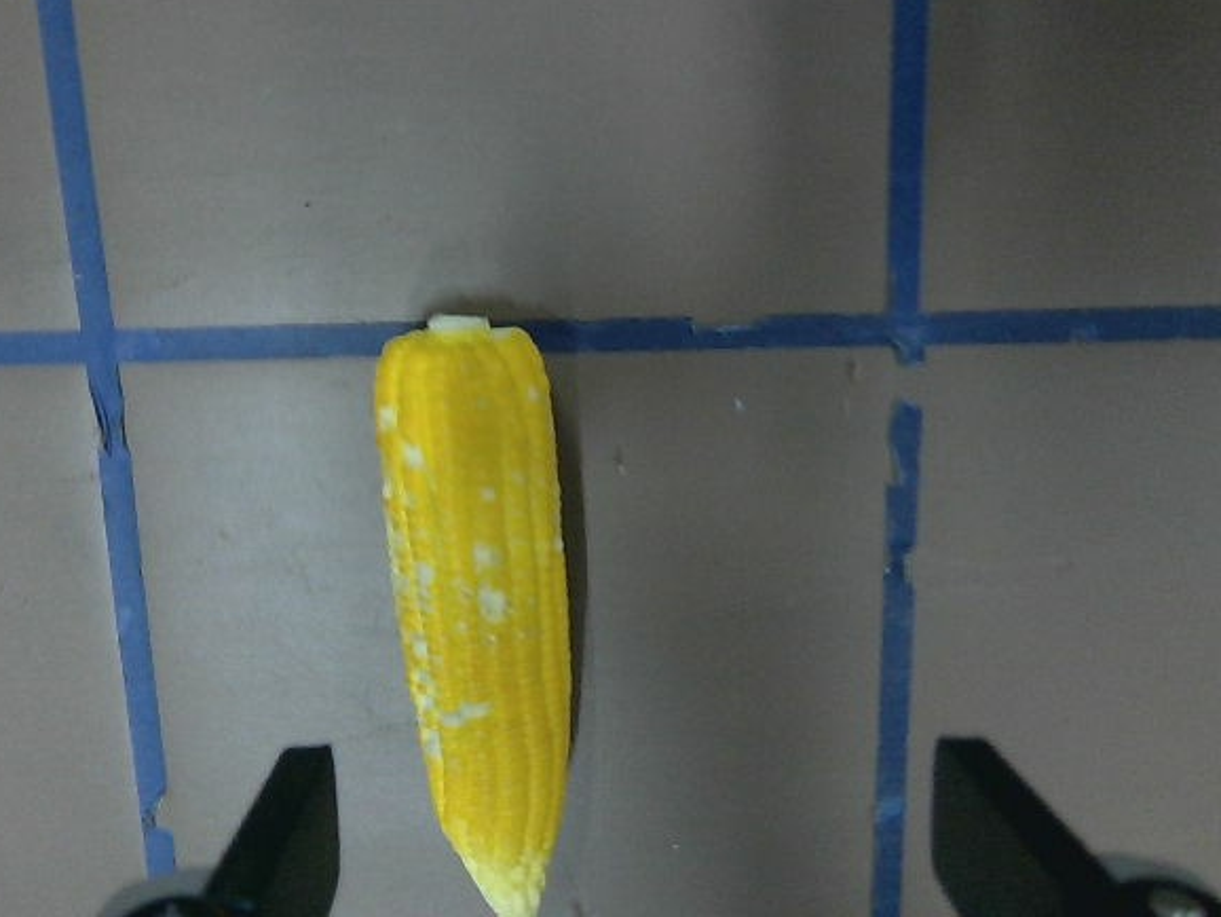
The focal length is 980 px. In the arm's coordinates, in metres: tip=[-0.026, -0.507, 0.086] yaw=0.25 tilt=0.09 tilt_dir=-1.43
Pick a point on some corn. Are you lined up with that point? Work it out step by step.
Corn: pixel (463, 387)
Spot straight below the gripper: (598, 534)
Error right in the picture ≈ -0.034 m
Error up in the picture ≈ 0.047 m
Picture right, in the arm's axes = (cos(yaw), sin(yaw)) = (cos(0.25), sin(0.25)) = (0.969, 0.247)
Picture up, in the arm's axes = (-sin(yaw), cos(yaw)) = (-0.247, 0.969)
Move = error right * picture right + error up * picture up = -0.034 * (0.969, 0.247) + 0.047 * (-0.247, 0.969) = (-0.045, 0.037) m
Target = tip + move = (-0.026, -0.507) + (-0.045, 0.037) = (-0.071, -0.470) m
Length of the move = sqrt((-0.045)^2 + 0.037^2) = 0.058 m
Lined up (within 0.02 m)? 0.058 >= 0.02, so no
